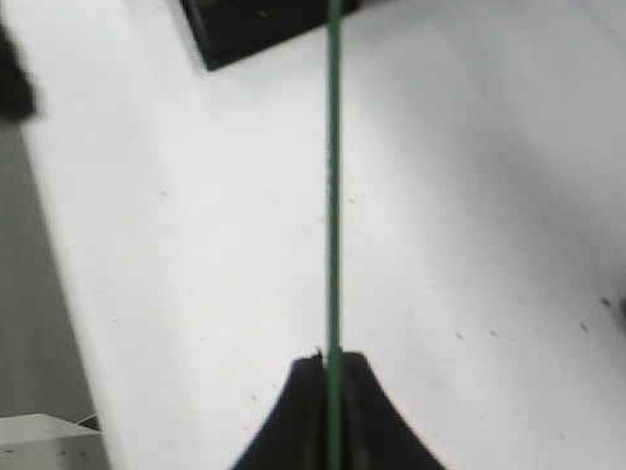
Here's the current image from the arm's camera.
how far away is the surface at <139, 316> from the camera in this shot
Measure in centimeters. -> 29.1 cm
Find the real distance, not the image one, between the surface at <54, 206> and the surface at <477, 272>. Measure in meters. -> 0.212 m
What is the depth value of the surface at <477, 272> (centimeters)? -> 28.1 cm
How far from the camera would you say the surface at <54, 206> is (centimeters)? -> 32.5 cm
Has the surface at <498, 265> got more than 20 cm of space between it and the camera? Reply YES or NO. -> YES
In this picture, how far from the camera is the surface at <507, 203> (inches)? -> 11.6 in
